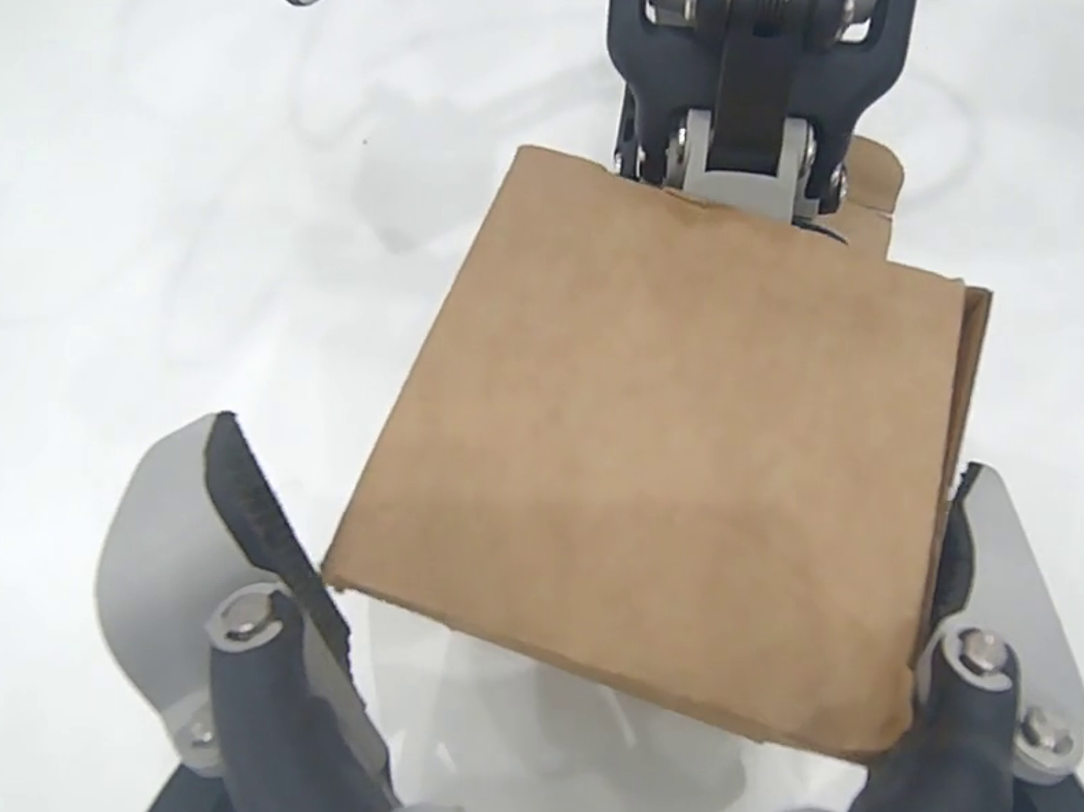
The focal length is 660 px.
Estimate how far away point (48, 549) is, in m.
0.165
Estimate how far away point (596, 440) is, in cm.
9.3
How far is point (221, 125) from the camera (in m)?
0.215
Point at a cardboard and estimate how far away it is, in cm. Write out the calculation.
Position in the image: (666, 451)
Endpoints: (443, 306), (948, 491)
Apparent span = sqrt((948 - 443)^2 + (491 - 306)^2) = 538 px
Actual span ≈ 8.1 cm
Depth = focal length * actual span / apparent span = 660 * 8.1 / 538 = 9.9 cm
